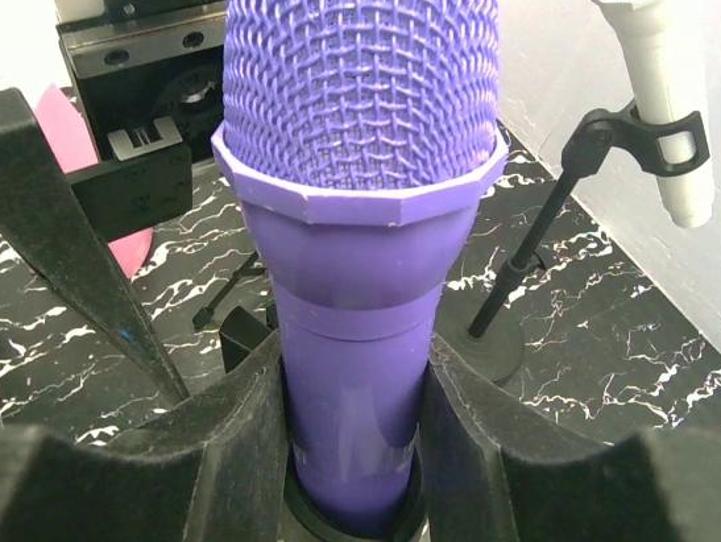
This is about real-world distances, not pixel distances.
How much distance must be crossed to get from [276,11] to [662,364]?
0.634m

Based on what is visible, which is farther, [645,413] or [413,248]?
[645,413]

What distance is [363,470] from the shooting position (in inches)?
4.85

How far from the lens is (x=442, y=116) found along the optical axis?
0.076 metres

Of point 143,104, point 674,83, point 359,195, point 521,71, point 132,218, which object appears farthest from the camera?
point 521,71

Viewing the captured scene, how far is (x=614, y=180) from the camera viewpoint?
0.655 metres

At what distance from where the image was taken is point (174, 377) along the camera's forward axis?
172 mm

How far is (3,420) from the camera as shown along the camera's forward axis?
44.6cm

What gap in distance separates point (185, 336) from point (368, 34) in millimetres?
489

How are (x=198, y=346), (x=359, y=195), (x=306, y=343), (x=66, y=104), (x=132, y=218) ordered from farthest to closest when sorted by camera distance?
(x=198, y=346) → (x=66, y=104) → (x=132, y=218) → (x=306, y=343) → (x=359, y=195)

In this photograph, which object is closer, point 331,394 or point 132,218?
point 331,394

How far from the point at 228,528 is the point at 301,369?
0.138 ft

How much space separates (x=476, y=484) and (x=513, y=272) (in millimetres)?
386

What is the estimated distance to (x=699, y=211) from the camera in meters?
0.346

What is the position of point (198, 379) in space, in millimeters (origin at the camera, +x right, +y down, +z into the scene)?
(-155, 103, 492)

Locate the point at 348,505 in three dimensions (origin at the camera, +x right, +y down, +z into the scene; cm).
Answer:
(-0.3, 6.0, 13.2)

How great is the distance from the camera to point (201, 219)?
0.599 metres

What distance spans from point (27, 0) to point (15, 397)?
0.497 metres

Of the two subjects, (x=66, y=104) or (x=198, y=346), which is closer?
(x=66, y=104)

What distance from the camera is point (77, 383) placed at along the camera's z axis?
0.473 m

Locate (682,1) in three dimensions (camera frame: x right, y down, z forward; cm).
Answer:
(14.2, -11.9, 22.6)

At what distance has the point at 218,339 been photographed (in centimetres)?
51.8

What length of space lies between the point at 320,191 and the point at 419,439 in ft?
0.246
